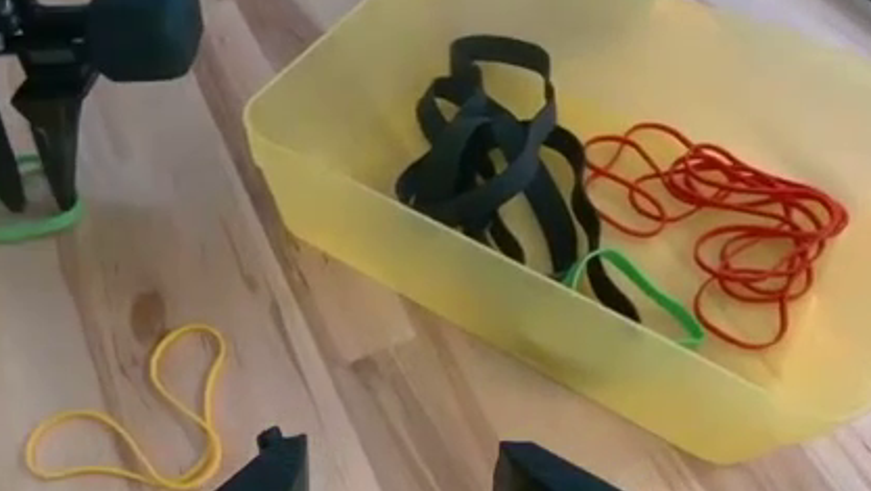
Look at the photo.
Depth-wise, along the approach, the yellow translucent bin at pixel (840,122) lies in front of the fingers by 25.3 cm.
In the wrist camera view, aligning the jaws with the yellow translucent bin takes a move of 23.2 cm to the right and 4.0 cm up.
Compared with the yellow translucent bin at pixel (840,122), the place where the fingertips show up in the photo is lower.
